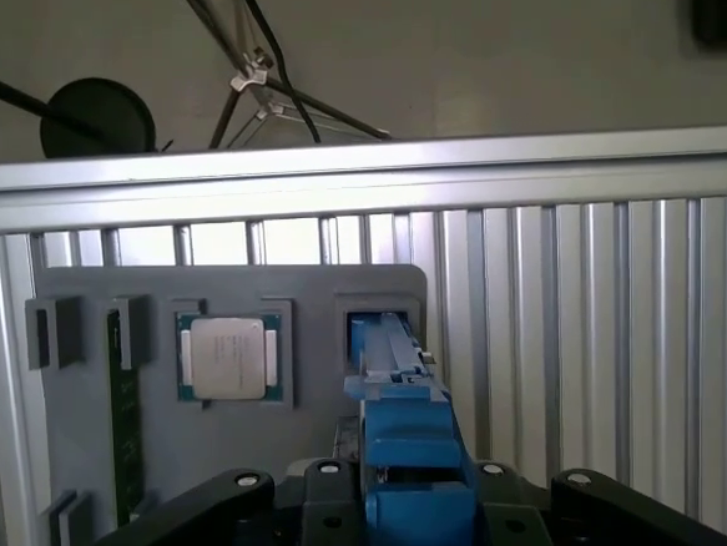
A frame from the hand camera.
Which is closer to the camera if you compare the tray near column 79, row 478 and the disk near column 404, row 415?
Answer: Looks like the disk.
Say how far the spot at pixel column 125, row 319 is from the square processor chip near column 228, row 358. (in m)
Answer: 0.054 m or so.
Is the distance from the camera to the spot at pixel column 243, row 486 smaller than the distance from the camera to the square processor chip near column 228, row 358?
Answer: Yes
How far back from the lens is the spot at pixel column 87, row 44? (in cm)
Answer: I'd estimate 106.2 cm.
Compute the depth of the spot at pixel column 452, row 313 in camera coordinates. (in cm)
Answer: Depth: 27.5 cm.
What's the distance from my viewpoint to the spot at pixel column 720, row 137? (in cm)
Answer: Somewhere near 27.5 cm.
